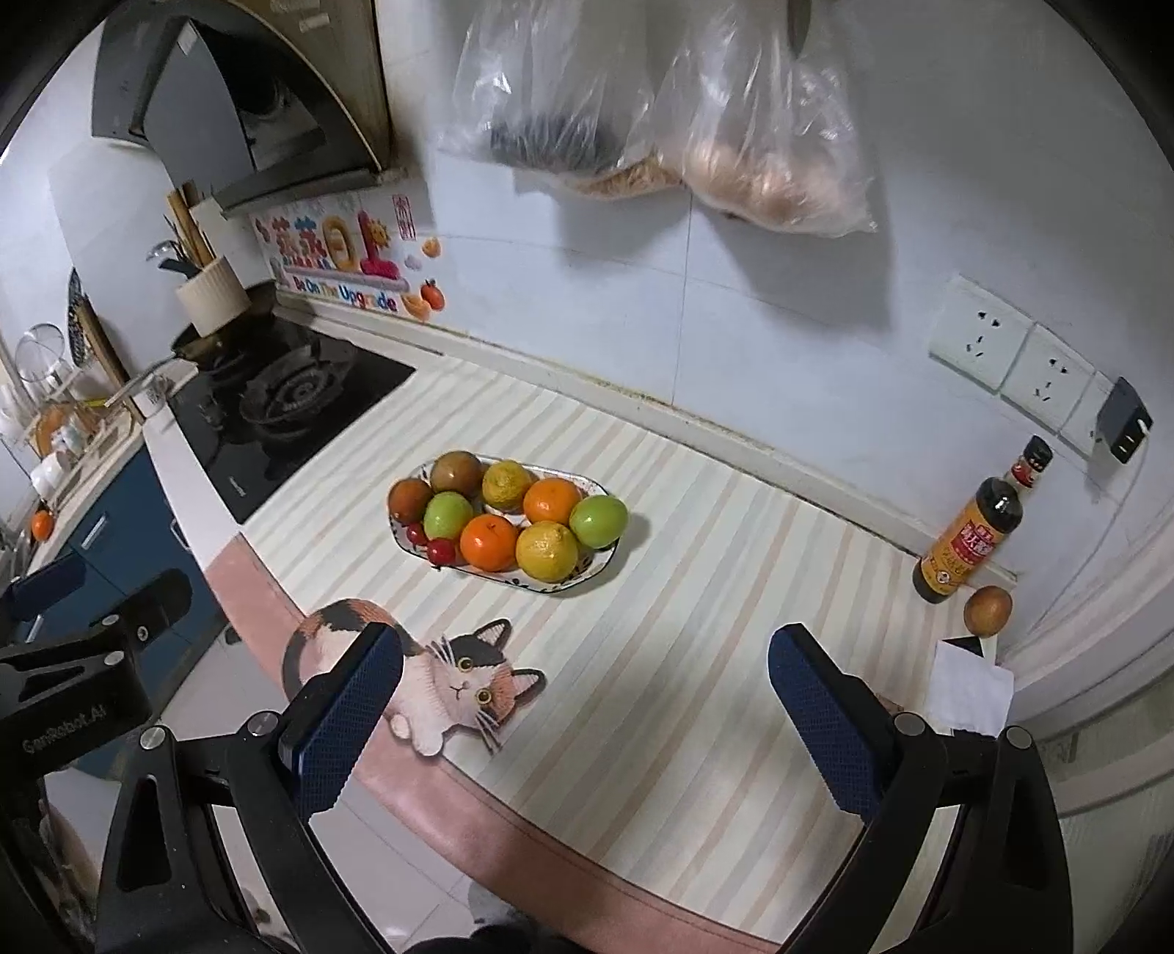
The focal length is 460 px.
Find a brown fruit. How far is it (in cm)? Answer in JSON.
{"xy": [409, 498], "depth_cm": 48.4}
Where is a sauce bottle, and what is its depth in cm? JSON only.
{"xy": [943, 564], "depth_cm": 39.3}
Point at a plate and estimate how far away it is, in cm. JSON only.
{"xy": [593, 561], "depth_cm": 47.8}
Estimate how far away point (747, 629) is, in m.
0.44
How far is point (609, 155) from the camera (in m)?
0.31
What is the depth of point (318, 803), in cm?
6.2
